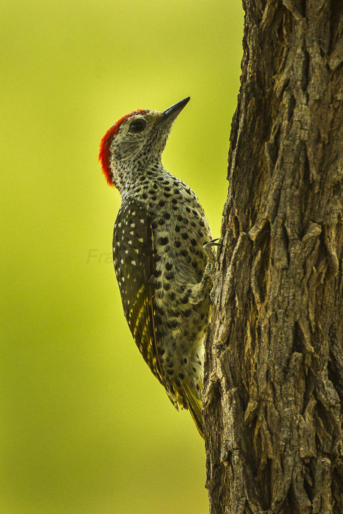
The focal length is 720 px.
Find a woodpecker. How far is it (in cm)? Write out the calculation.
Position in the image: (160, 253)
Edge pixels: (134, 112), (201, 433)
Apparent size = √((201 - 134)² + (433 - 112)²) = 328 px
Real size ≈ 18.5 cm
Distance = focal length · real size / apparent size = 720 · 18.5 / 328 = 40.6 cm
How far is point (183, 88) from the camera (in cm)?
51.2
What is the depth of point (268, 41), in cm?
27.9
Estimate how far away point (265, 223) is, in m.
0.28
